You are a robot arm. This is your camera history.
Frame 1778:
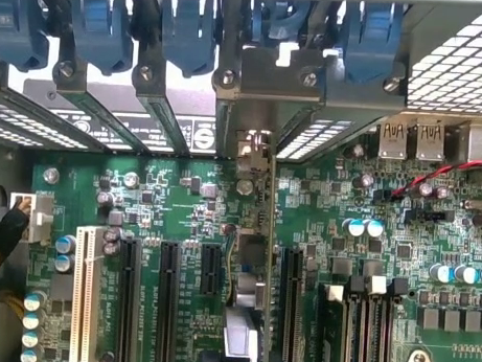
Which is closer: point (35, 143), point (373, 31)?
point (373, 31)
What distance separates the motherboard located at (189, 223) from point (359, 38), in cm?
13.8
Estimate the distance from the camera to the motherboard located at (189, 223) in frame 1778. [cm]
21.0
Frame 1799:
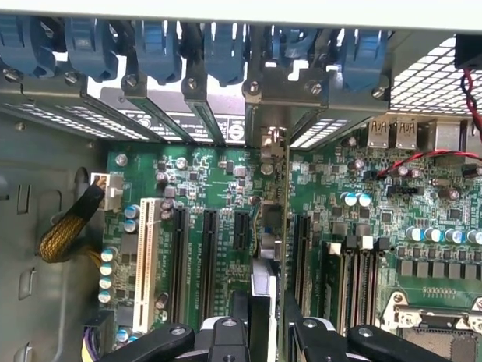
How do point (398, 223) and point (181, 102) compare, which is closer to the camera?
point (181, 102)
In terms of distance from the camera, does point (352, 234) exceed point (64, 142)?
Yes
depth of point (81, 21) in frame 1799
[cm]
8.7
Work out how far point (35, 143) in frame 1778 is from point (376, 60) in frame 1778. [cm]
15.4
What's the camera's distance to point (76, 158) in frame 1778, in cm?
20.9
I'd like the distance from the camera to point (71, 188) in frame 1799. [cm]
18.5
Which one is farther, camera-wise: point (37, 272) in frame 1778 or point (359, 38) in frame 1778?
point (37, 272) in frame 1778
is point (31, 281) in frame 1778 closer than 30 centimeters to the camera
Yes
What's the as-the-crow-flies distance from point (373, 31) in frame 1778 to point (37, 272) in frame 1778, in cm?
19.1
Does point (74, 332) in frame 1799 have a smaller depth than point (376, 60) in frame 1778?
No
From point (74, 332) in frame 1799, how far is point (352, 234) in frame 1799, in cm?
19.2
